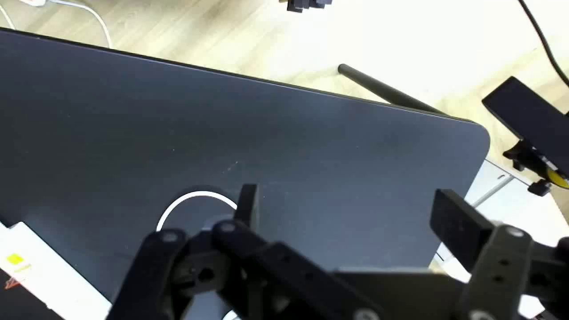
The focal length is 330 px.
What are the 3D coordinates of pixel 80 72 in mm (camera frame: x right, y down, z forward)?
(-271, -118, 430)

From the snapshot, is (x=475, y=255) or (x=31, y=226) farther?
(x=31, y=226)

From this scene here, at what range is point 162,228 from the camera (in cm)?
55.9

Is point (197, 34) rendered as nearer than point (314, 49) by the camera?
Yes

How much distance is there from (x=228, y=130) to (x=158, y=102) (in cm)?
10.6

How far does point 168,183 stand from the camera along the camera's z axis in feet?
1.718

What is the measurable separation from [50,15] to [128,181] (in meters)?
1.000

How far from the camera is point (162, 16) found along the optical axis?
3.783 ft

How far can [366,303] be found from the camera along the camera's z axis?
7.3 centimetres

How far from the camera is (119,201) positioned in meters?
0.523

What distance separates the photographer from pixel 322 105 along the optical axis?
508mm

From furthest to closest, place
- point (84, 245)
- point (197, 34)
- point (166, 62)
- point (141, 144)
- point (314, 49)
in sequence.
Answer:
point (314, 49), point (197, 34), point (84, 245), point (141, 144), point (166, 62)

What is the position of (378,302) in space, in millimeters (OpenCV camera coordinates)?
(23, 35, 82)

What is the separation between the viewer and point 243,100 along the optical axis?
0.483m

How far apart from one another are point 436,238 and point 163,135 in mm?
567

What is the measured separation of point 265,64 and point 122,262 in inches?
36.05

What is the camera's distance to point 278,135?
0.518 meters

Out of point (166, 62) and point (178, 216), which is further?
point (178, 216)

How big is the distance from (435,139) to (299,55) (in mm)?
827

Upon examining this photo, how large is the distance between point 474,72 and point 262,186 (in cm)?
129.1

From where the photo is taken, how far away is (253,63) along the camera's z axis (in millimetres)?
1263

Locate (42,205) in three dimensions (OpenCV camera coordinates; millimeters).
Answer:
(-377, 68, 506)

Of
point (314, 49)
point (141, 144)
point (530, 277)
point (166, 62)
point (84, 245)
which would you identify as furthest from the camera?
point (314, 49)
